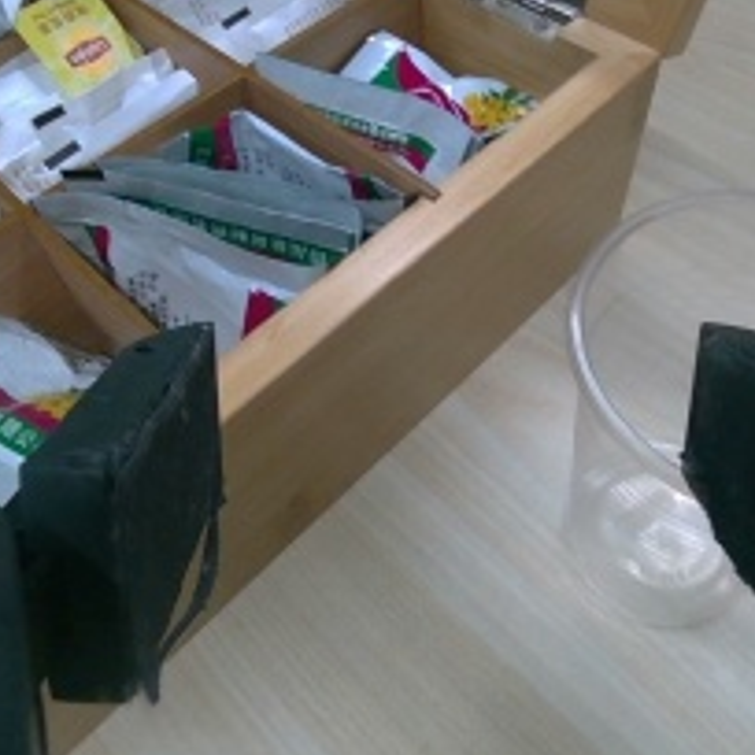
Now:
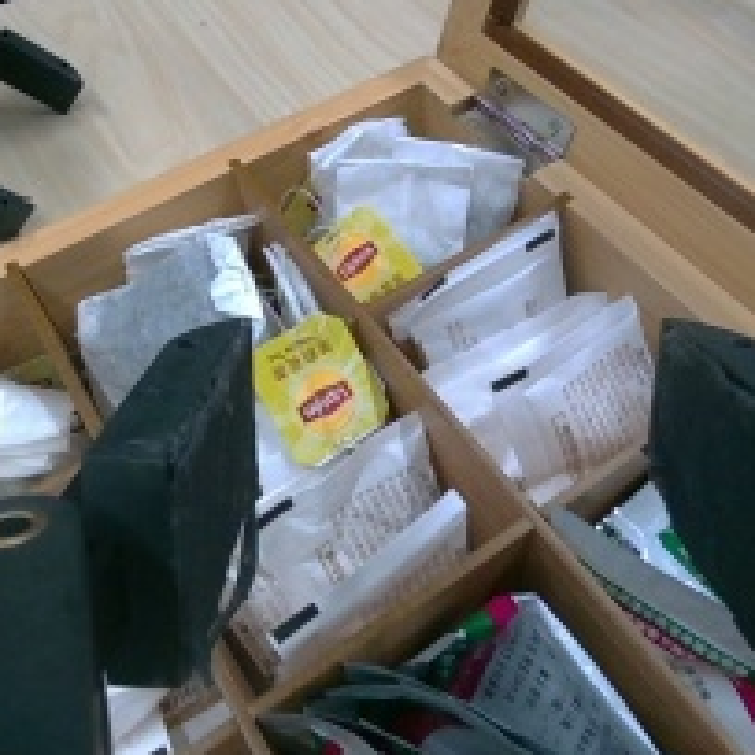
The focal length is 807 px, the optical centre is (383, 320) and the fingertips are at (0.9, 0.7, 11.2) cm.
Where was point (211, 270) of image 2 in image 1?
out of view
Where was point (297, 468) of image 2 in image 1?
[68, 97]
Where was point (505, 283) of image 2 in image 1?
out of view
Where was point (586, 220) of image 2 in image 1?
out of view
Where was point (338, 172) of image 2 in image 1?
out of view
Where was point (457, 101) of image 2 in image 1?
out of view
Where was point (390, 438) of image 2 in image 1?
[144, 69]
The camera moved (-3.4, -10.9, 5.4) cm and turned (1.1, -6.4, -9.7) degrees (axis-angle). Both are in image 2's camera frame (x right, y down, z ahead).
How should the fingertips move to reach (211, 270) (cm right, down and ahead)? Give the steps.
Same point in image 1: out of view, so can't triangulate
Depth ≈ 20.2 cm
Right of the camera = (x - centre x) * depth / focal length = (211 - 383) * 20.2 / 807 = -4.3 cm
Down from the camera = (y - centre y) * depth / focal length = (270 - 320) * 20.2 / 807 = -1.3 cm
Offset = (right, down, depth) - fingertips = (-4.3, -1.3, 20.2) - (0.9, 0.7, 11.2) = (-5.2, -2.0, 9.0) cm
If I closed now, would that point be between the fingertips? no
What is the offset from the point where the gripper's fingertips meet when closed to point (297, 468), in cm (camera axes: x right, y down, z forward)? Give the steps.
Same point in image 1: (68, 97)
Lens distortion: small
Corrected for the turn = (68, 97) rotated by (-1.1, 6.4, 9.7) degrees = (207, 80)
Parallax in y = 80 - 468 = -388 px
Pixels from centre = 80 - 320 = -240 px
Depth = (focal length * move down - pixels from centre * move ahead) / parallax = (807 * (-10.9) - (-240) * 5.4) / (-388) = (-8796.3 - (-1296)) / (-388) = -7500.3 / (-388) = 19.3 cm
Right of the camera = (x - centre x) * depth / focal length = (297 - 383) * 19.3 / 807 = -2.1 cm
Down from the camera = (y - centre y) * depth / focal length = (468 - 320) * 19.3 / 807 = 3.5 cm
Offset = (right, down, depth) - fingertips = (-2.1, 3.5, 19.3) - (0.9, 0.7, 11.2) = (-3.0, 2.8, 8.1) cm
If I closed now, would that point be between the fingertips? no
